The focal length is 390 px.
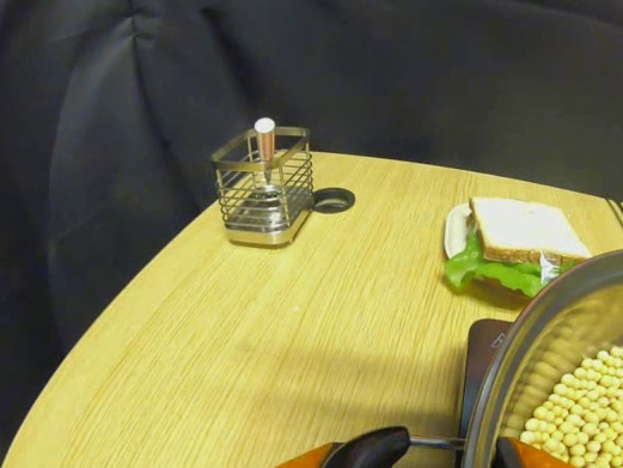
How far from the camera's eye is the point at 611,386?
0.466 feet

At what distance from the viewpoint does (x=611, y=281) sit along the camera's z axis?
0.459ft

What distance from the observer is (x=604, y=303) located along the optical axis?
0.146m

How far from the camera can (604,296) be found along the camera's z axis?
14.3 centimetres

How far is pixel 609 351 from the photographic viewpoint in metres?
0.160

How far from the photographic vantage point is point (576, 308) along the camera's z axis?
14.0 cm

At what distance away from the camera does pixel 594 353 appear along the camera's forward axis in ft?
0.524

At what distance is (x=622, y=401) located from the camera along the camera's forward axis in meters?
0.132
